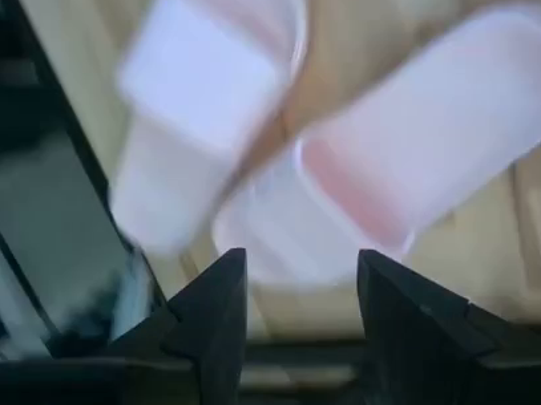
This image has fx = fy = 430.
Estimate how far from the lens point [419, 106] is. I need it in centimetres. Round it.
Answer:
From the lens, point [419, 106] is about 28 cm away.
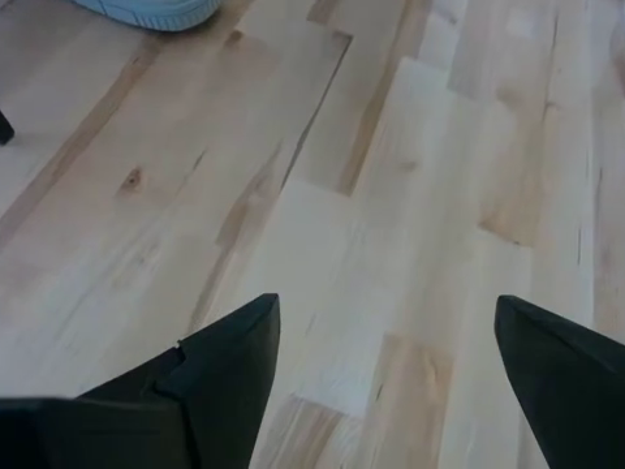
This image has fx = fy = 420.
Estimate how far from the lens point [619, 25] is. I need it in centimetres. Round it.
Answer:
From the lens, point [619, 25] is about 46 cm away.
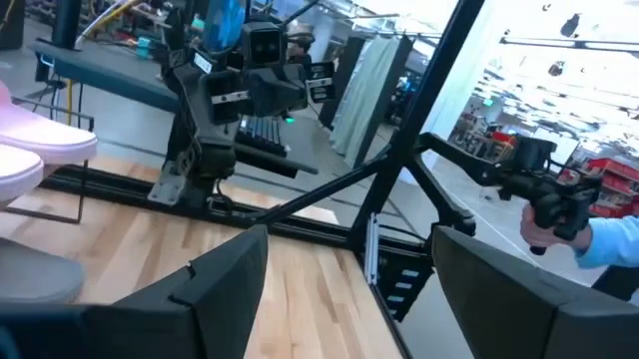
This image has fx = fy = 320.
Estimate how far from the lens point [374, 130] is. I need it in centimetres. Round it.
Answer:
From the lens, point [374, 130] is about 306 cm away.
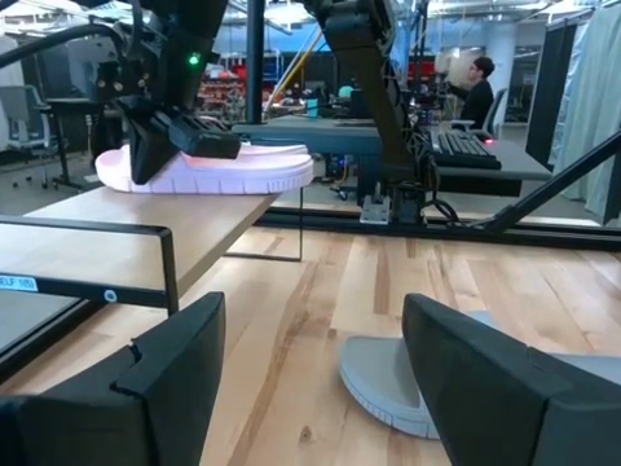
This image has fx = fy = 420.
Estimate how far from the lens point [104, 440] is. I need it in centimetres. Round it.
Answer:
From the lens, point [104, 440] is about 4 cm away.
